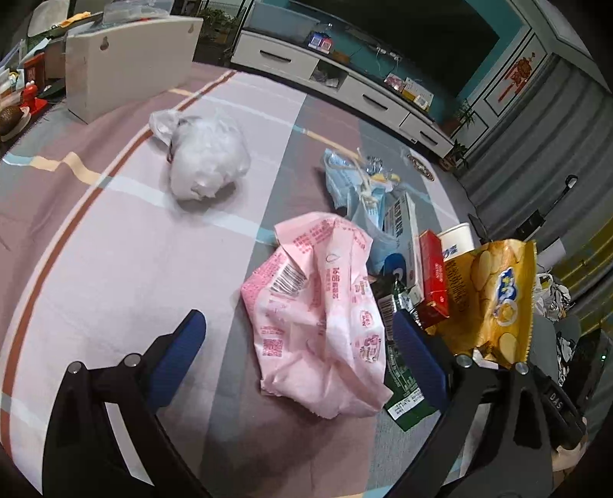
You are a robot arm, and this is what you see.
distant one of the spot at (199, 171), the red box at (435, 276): the red box at (435, 276)
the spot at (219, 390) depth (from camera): 0.116 m
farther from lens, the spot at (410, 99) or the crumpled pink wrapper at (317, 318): the spot at (410, 99)
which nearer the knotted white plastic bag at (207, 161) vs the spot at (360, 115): the knotted white plastic bag at (207, 161)
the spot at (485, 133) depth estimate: 1.738 m
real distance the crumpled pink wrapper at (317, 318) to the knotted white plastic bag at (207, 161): 0.120 m
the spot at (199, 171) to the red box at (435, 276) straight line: 0.192 m
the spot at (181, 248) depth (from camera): 0.155 m
